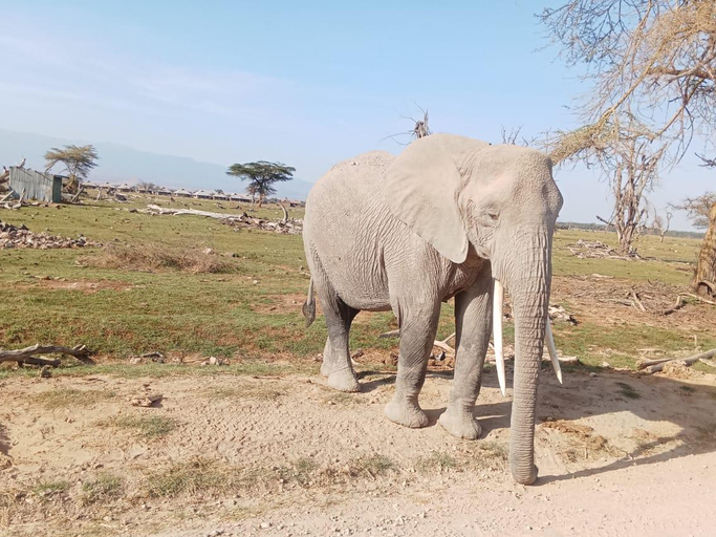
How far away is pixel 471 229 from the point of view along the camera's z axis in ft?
15.5

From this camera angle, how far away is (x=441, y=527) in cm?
400

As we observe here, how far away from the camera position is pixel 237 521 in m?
3.97

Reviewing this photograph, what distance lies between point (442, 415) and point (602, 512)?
184cm

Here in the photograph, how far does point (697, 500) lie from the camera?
4.48 meters

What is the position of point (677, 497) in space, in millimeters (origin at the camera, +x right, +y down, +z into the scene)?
(2474, 1771, 4530)

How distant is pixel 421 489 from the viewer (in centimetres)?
470

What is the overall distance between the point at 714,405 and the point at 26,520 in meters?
7.17

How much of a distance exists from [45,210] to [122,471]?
28528mm

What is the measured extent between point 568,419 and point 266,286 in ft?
30.4

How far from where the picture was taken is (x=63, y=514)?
157 inches

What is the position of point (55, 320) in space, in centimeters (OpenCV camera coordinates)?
(-473, 81, 924)

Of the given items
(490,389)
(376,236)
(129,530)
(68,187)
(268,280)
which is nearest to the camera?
(129,530)

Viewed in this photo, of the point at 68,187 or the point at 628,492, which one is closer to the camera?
the point at 628,492

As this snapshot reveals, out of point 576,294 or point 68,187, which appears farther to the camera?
point 68,187

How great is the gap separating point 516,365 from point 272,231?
91.2ft

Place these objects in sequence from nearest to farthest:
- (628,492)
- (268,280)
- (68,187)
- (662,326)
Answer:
(628,492), (662,326), (268,280), (68,187)

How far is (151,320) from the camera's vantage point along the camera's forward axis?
974 cm

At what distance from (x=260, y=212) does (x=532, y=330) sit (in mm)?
44990

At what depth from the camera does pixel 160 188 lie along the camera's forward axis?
3069 inches

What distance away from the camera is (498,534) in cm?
389

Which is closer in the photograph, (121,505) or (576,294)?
(121,505)

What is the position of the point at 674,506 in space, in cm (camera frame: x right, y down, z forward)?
(236, 177, 437)
